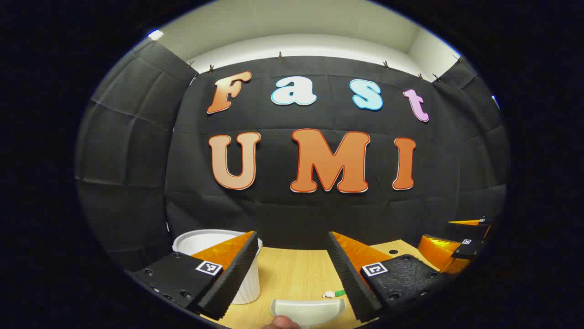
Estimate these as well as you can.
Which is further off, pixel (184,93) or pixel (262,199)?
pixel (184,93)
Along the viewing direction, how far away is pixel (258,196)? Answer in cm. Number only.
67.3
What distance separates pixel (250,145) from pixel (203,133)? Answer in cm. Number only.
33.8
